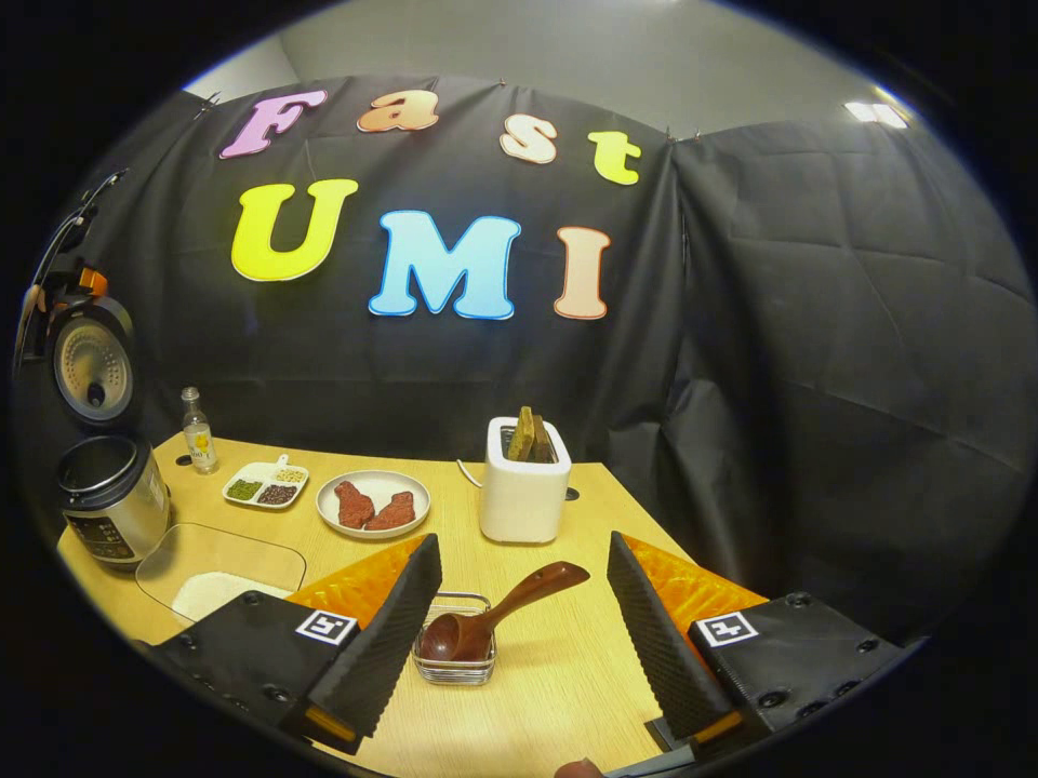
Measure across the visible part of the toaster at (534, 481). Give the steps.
True span ≈ 11.8 cm
Endpoints: (484, 477), (567, 484)
Span in the image = √((567 - 484)² + (484 - 477)²) = 83 px
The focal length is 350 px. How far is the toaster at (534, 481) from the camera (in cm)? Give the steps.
Depth = focal length · true span / span in the image = 350 · 11.8 / 83 = 49.8 cm
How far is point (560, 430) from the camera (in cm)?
100.8
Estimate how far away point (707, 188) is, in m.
0.84
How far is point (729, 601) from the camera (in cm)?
7.4
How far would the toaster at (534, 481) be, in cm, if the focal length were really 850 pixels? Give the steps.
Depth = focal length · true span / span in the image = 850 · 11.8 / 83 = 120.8 cm
